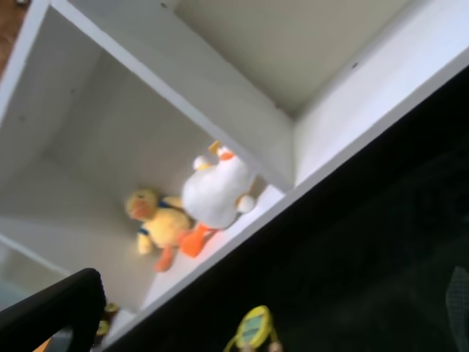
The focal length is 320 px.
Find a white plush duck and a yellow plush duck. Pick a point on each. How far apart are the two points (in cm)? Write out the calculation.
White plush duck: at (215, 197), depth ≈ 36.6 cm
Yellow plush duck: at (165, 226), depth ≈ 49.9 cm
Difference in the image plane ≈ 10.9 cm
Depth difference = 49.9 - 36.6 = 13.3 cm
Total distance = √(difference in the image plane² + depth difference²) = √(10.9² + 13.3²) = 17.2 cm
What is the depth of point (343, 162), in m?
0.299
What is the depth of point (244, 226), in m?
0.364
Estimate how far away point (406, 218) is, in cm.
30.2
